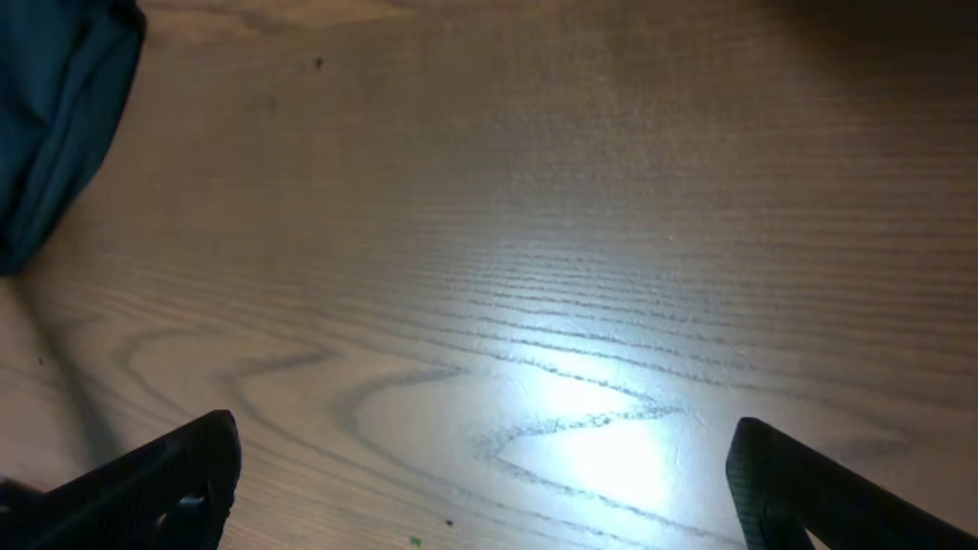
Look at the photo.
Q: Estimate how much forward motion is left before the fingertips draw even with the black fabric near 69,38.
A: about 27 centimeters
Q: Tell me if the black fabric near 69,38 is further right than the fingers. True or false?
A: false
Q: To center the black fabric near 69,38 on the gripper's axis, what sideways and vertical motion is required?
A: left by 26 centimeters / up by 8 centimeters
